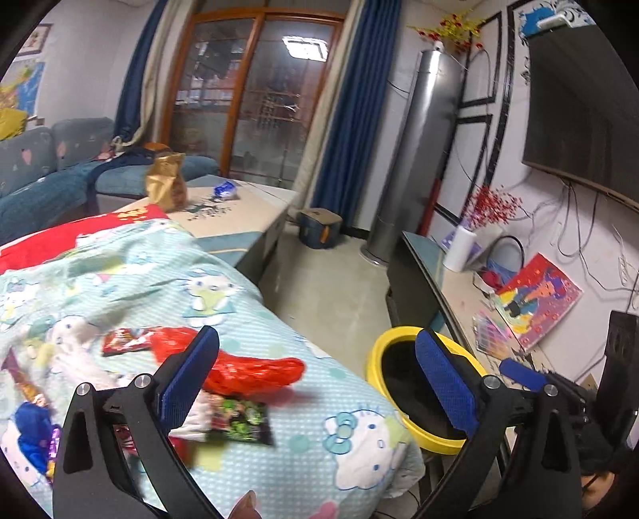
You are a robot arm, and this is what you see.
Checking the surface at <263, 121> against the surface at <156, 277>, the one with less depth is the surface at <156, 277>.
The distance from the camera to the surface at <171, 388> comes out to 6cm.
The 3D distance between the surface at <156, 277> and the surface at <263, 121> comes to 228cm.
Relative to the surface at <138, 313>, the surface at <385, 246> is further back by 160cm.
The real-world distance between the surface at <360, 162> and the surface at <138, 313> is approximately 196cm.
